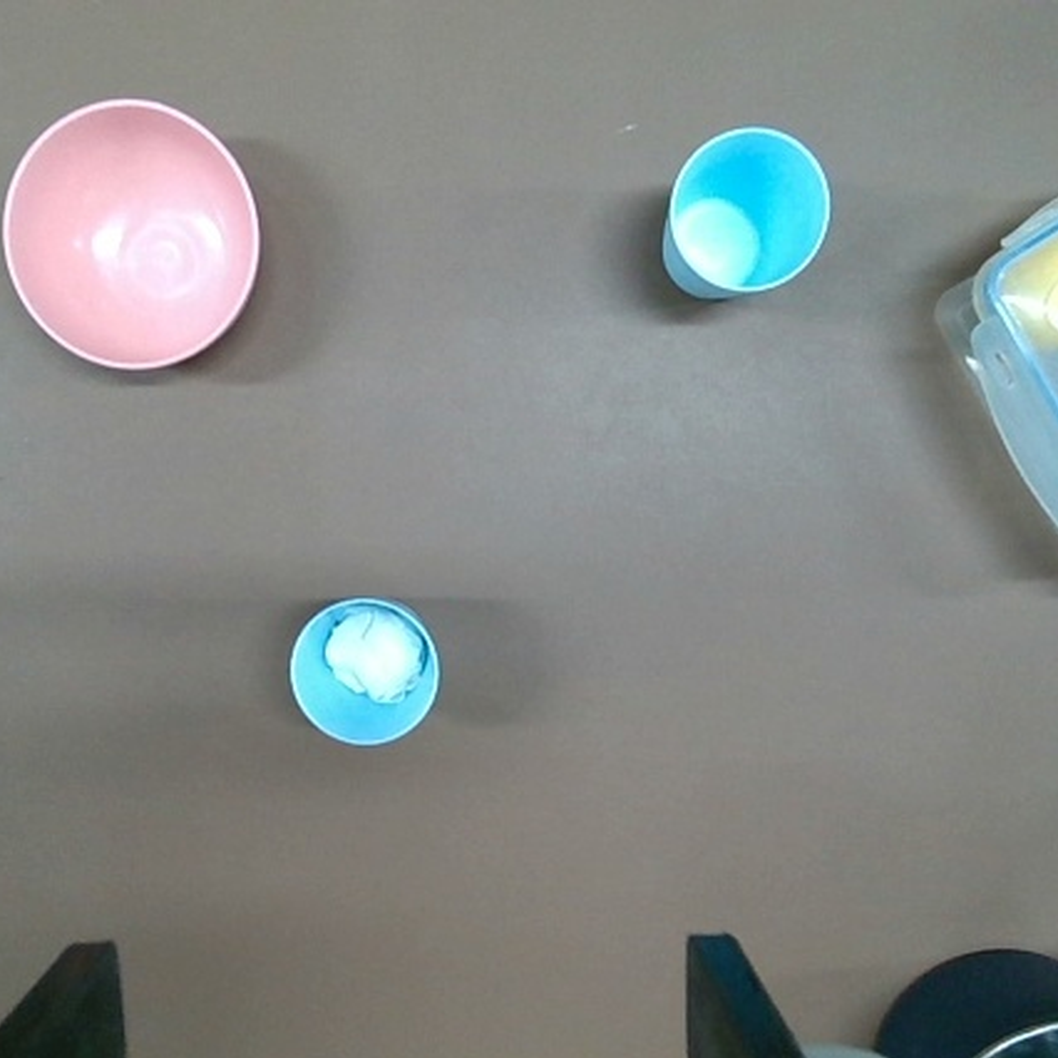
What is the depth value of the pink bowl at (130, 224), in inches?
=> It's about 21.0 in away.
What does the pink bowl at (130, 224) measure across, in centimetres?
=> I'd say 13.3 cm.
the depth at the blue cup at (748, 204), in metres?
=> Its depth is about 0.520 m.
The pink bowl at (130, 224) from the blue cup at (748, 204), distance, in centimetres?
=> Somewhere around 34.2 cm.
